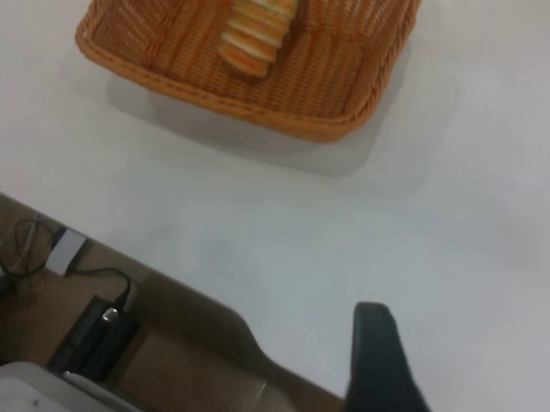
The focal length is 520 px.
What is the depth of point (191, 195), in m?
0.522
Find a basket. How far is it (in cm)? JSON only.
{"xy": [325, 83], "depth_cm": 54.7}
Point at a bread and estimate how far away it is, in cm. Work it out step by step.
Pixel: (254, 33)
Edges: (229, 18), (282, 41)
Size in pixels = √((282 - 229)² + (41 - 18)²) = 58 px
Physical size ≈ 5.7 cm
Depth = focal length × physical size / size in pixels = 520 × 5.7 / 58 = 51.1 cm
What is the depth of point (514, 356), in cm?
44.7
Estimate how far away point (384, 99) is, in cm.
54.8
